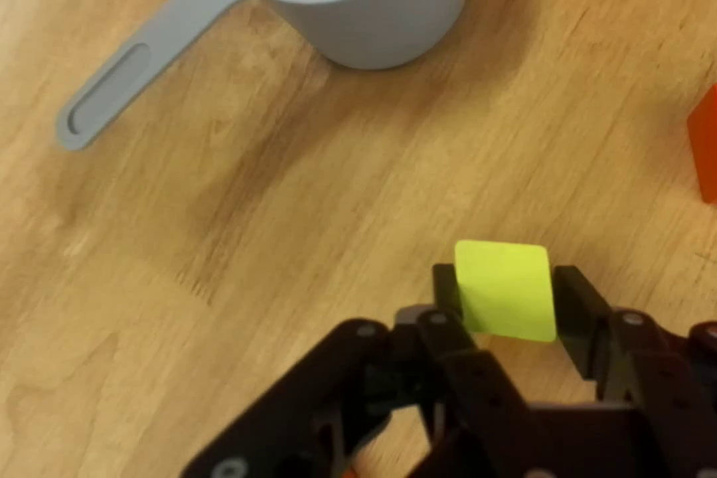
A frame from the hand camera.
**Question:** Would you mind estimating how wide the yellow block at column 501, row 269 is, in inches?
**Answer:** 1 inch

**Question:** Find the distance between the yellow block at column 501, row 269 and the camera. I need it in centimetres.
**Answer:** 15 centimetres

